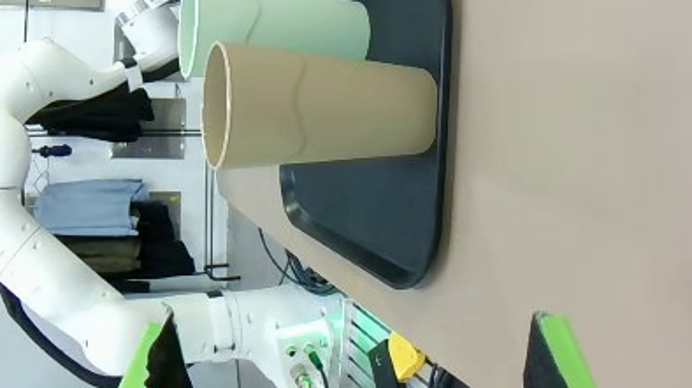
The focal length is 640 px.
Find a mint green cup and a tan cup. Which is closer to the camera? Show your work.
Mint green cup: at (223, 11), depth ≈ 48.7 cm
Tan cup: at (278, 107), depth ≈ 39.2 cm
Comparison: 39.2 < 48.7
Answer: tan cup
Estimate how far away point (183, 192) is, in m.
4.33
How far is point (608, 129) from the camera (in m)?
0.31
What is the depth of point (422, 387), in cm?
75.9
